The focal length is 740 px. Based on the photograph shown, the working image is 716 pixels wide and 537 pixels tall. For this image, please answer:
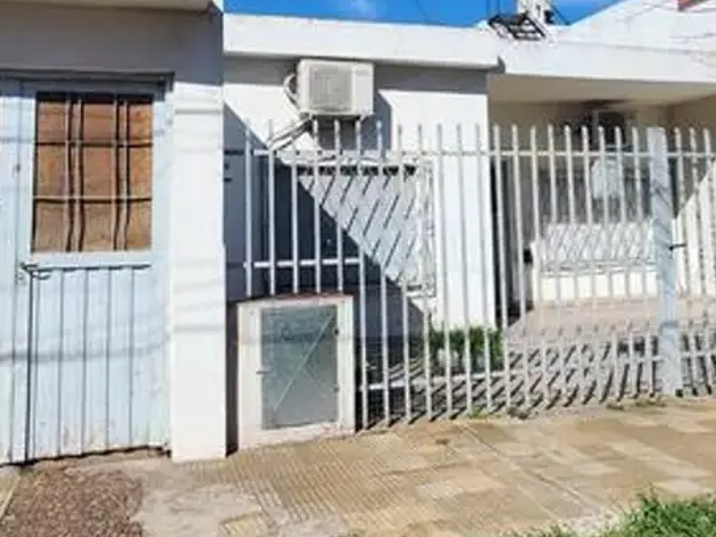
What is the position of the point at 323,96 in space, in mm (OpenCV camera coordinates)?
(-387, -1923, 7954)

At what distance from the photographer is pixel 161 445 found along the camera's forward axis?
210 inches

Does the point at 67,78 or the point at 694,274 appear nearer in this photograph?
the point at 67,78

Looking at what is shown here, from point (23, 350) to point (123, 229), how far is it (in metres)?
0.99

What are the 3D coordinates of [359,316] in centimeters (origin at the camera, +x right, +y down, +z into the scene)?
(1, 34, 598)

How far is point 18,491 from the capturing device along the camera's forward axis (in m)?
4.66

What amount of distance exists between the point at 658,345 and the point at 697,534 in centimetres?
310

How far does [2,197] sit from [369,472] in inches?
118

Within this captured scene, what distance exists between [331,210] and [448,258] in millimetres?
1893

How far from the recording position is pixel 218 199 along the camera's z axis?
5.09 m

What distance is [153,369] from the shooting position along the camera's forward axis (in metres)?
5.26

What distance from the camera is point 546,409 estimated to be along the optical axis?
629cm

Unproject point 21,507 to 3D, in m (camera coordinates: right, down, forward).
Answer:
(-1.90, 1.30, 4.42)

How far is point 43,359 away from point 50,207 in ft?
3.30

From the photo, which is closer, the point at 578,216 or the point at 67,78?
the point at 67,78

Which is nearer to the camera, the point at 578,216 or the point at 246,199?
the point at 246,199

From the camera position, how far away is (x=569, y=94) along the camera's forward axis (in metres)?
11.0

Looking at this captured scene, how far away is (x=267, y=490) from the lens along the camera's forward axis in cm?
464

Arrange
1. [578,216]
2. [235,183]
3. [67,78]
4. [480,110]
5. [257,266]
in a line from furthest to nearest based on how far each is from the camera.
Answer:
[578,216], [480,110], [235,183], [257,266], [67,78]

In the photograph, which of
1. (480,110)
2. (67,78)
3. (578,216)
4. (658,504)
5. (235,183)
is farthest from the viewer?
(578,216)

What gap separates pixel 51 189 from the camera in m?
5.01

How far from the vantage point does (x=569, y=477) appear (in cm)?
476

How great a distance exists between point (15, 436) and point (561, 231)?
7589 mm
